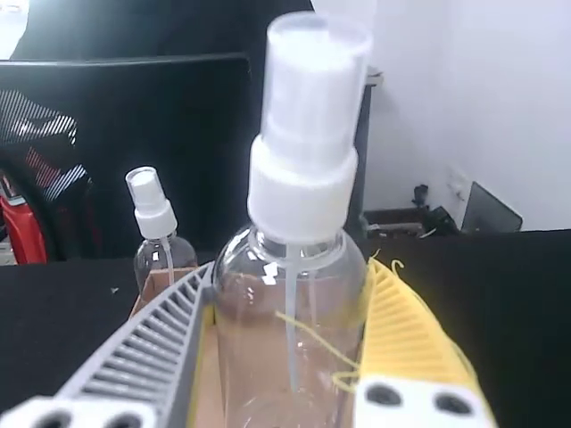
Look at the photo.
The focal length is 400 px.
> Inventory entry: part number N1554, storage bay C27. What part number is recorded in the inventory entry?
The recorded part number is N1554.
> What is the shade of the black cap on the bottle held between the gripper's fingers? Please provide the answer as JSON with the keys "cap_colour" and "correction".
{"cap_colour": "white", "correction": "The cap is not black; it is white and translucent."}
> Please tell me the depth of pixel 385,168 as seen from the camera.
~70.6 inches
> depth from camera for the bottle @ 290,312
~4.0 inches
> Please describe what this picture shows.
A gripper with one grey finger and one yellow finger is positioned around a clear spray bottle with a white top, while a similar bottle stands behind it near a dark surface and a white wall.
